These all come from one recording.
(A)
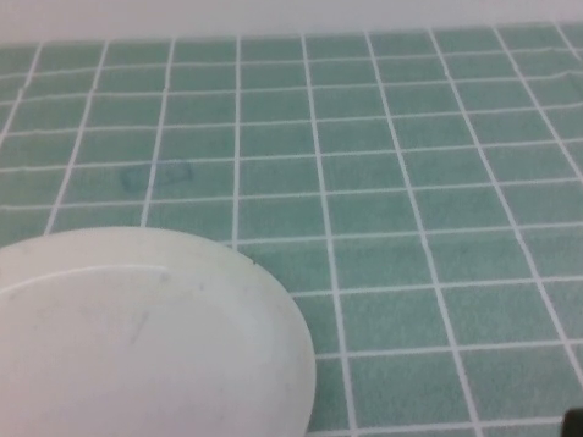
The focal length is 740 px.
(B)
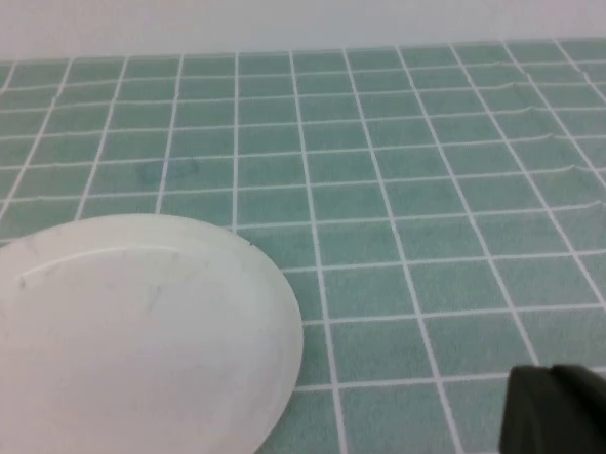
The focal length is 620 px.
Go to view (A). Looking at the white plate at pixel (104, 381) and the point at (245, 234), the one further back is the point at (245, 234).
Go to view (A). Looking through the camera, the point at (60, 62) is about 518 millimeters away.
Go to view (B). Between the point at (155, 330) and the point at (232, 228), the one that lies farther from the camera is the point at (232, 228).
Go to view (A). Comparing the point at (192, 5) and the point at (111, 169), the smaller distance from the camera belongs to the point at (111, 169).
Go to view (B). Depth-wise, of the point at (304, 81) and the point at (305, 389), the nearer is the point at (305, 389).
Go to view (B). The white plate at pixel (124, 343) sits 308 millimeters from the camera.
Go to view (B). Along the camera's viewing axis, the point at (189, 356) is 302 millimeters out.
